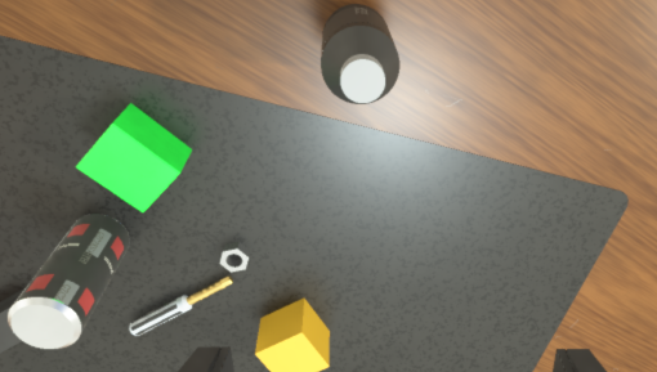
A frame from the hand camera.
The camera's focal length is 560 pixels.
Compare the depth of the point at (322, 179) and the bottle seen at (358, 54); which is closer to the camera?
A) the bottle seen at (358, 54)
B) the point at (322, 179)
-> A
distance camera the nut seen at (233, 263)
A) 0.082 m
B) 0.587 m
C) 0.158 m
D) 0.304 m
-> B
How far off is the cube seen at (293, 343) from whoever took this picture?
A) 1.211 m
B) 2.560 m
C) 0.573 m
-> C
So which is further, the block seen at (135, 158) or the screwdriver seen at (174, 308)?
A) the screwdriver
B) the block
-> A
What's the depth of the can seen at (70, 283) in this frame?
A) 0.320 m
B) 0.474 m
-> B
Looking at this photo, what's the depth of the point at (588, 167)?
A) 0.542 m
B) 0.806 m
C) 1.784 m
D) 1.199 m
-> A
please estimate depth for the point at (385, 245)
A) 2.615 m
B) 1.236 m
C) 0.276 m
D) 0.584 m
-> D
